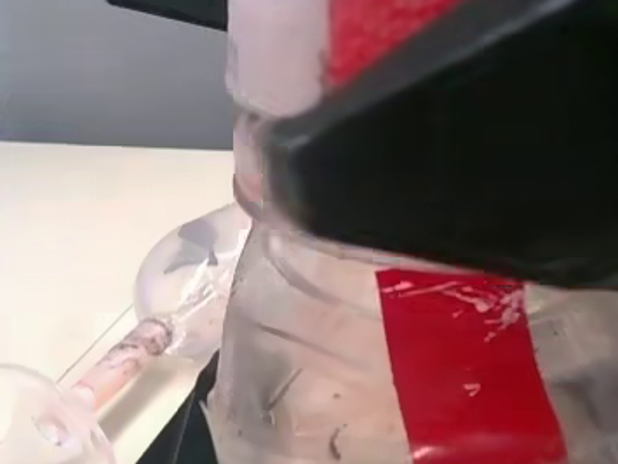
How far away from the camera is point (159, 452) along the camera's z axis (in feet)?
0.22

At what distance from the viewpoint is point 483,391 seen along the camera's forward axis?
0.184 feet

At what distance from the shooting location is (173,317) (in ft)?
1.04

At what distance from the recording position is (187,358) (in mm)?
351

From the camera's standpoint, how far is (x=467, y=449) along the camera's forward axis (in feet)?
0.17

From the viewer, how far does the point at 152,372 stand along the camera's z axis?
35.0cm

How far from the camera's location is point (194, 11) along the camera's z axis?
96mm
